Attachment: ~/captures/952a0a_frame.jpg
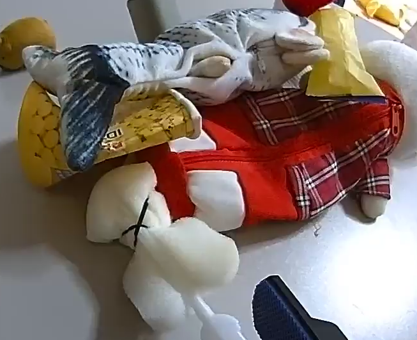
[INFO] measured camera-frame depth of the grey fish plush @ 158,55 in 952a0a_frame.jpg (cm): 18.8
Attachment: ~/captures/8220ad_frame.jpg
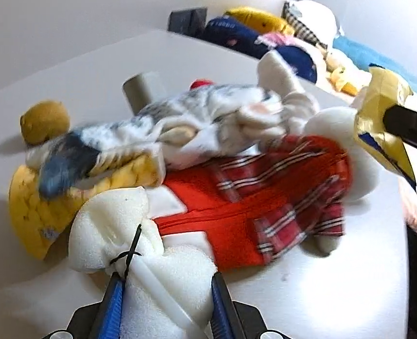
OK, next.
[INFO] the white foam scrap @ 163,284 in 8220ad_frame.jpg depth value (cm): 10.4
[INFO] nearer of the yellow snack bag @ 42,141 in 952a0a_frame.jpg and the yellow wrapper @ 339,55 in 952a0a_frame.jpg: yellow snack bag
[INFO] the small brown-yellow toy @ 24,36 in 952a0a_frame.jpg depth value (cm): 23.8
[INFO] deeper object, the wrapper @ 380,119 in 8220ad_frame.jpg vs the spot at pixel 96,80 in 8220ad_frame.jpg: spot at pixel 96,80 in 8220ad_frame.jpg
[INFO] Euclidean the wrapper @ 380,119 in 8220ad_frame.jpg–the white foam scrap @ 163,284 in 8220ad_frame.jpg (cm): 15.2
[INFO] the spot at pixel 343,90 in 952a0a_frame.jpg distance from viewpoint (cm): 21.1
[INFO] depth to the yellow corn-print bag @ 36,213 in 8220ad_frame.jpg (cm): 13.7
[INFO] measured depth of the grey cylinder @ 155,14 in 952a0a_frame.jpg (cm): 26.3
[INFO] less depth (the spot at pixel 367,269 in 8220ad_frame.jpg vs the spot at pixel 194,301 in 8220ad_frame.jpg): spot at pixel 194,301 in 8220ad_frame.jpg
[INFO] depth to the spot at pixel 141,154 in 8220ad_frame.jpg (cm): 16.6
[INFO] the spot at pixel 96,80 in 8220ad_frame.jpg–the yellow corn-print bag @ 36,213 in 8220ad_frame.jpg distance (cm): 26.1
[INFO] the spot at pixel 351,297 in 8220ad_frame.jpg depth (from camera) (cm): 19.3
